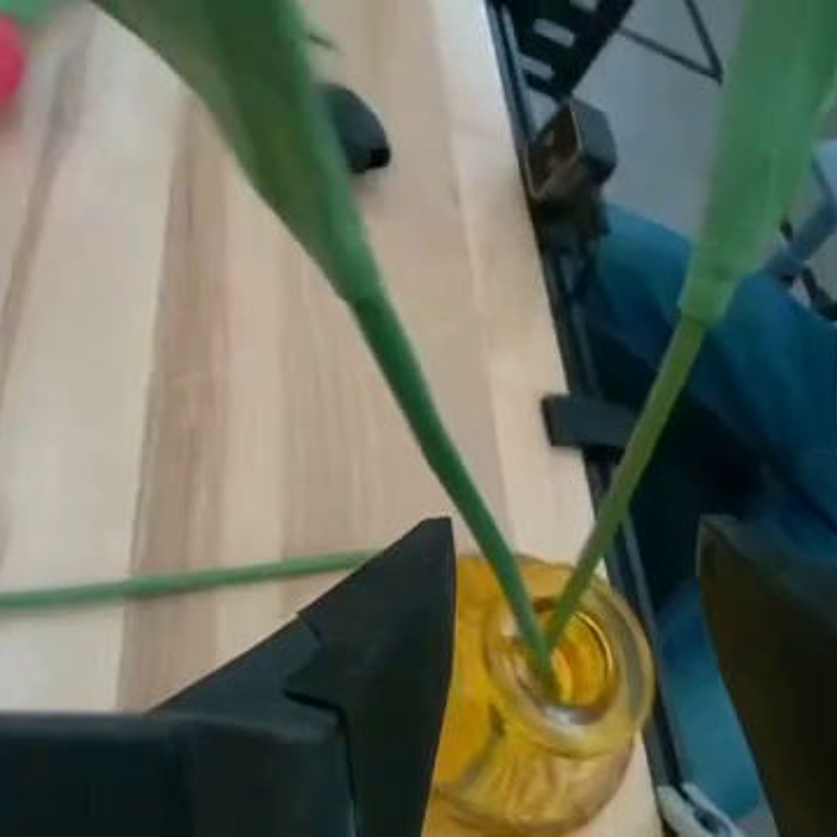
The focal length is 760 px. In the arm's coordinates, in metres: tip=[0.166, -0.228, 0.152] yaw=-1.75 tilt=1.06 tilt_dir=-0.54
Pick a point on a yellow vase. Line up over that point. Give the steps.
Yellow vase: at (538, 740)
Where the gripper would land: (249, 754)
Offset right in the image ≈ 0.041 m
Offset up in the image ≈ -0.008 m
Image right, in the arm's axes = (cos(yaw), sin(yaw)) = (cos(-1.75), sin(-1.75)) = (-0.178, -0.984)
Image up, in the arm's axes = (-sin(yaw), cos(yaw)) = (0.984, -0.178)
Move = offset right × image right + offset up × image up = 0.041 × (-0.178, -0.984) + (-0.008) × (0.984, -0.178) = (-0.015, -0.039) m
New position = tip + move = (0.166, -0.228) + (-0.015, -0.039) = (0.151, -0.267) m
Length of the move = √((-0.015)² + (-0.039)²) = 0.042 m
Lined up before moving (within 0.02 m)? 0.042 ≥ 0.02, so no
